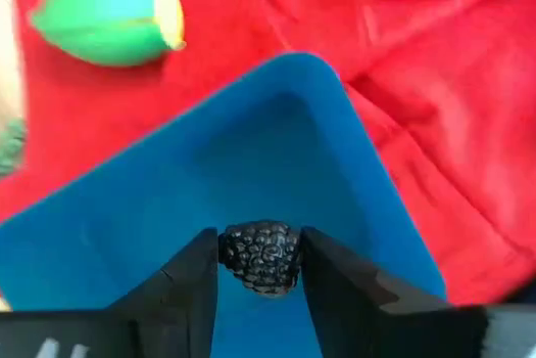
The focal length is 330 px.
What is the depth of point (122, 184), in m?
0.201
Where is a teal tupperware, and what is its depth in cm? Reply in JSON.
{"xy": [154, 194], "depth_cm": 21.3}
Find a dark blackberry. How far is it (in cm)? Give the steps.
Pixel: (258, 255)
Edge pixels: (260, 221), (260, 294)
Apparent size = 294 - 221 = 73 px
Real size ~ 2.2 cm
Distance from the camera = focal length * real size / apparent size = 330 * 2.2 / 73 = 9.9 cm
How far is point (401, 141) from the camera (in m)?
0.180
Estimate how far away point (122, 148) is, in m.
0.210
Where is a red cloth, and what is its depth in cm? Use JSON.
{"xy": [471, 113], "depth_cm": 17.2}
